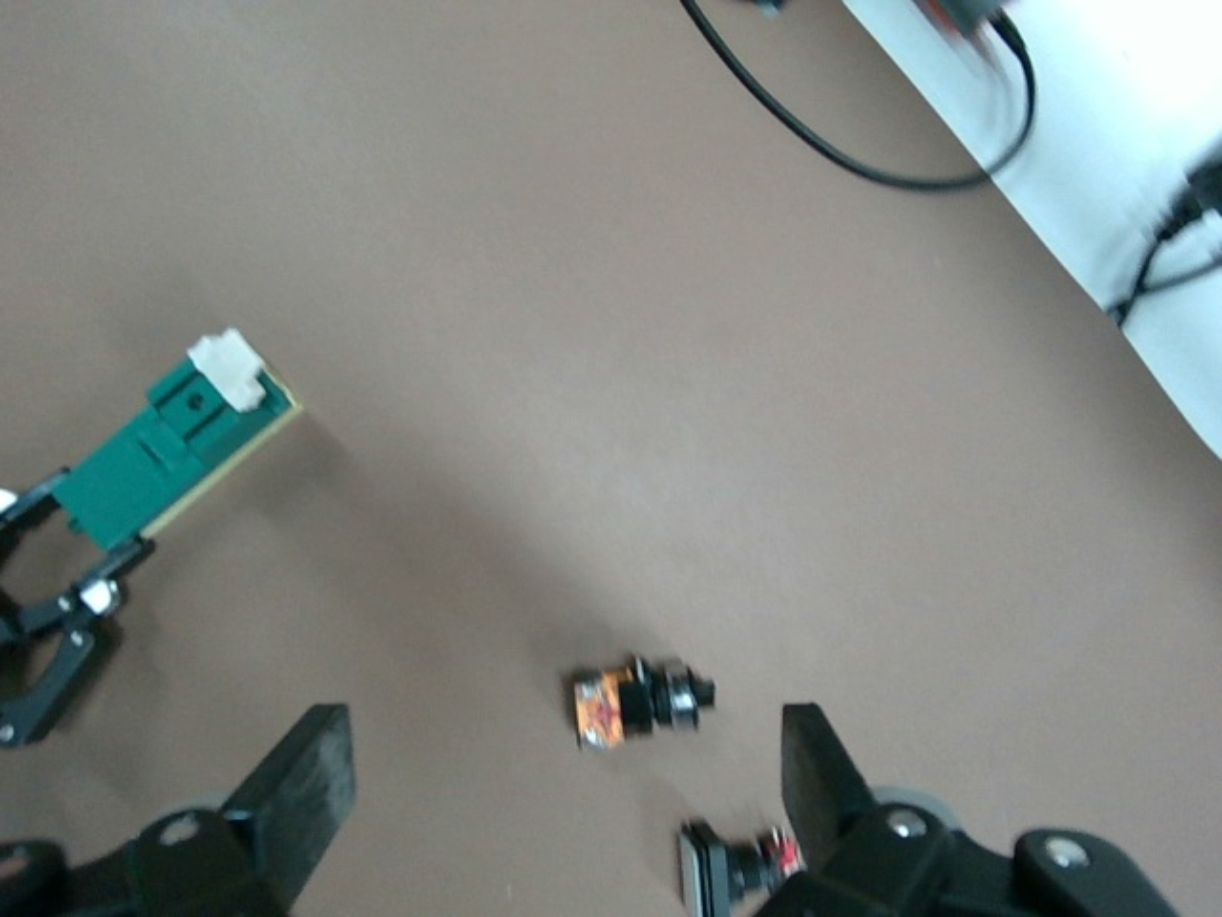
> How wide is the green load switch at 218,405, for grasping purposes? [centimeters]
It's about 4.9 centimeters across.
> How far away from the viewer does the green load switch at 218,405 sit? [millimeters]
363 millimeters, roughly.
